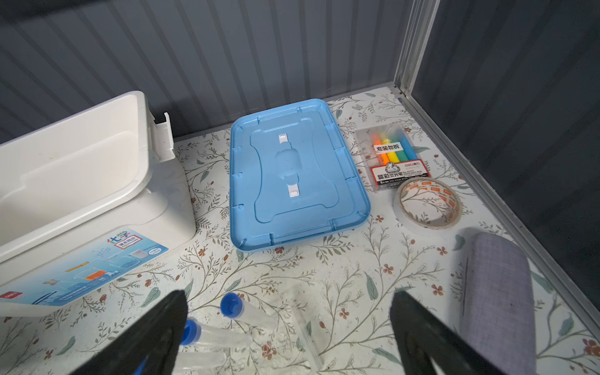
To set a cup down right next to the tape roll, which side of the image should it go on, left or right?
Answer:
Right
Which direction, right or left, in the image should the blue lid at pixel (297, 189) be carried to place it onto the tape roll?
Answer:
Right
